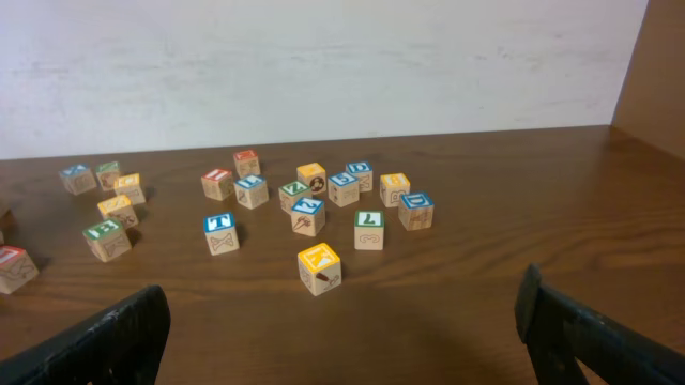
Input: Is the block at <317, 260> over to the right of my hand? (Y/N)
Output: N.
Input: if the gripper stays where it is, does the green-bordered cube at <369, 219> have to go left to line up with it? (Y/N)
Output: Y.
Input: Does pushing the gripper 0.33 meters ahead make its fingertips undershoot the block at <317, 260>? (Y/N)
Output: N.
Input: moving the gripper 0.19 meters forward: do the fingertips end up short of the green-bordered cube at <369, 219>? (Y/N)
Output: Y.
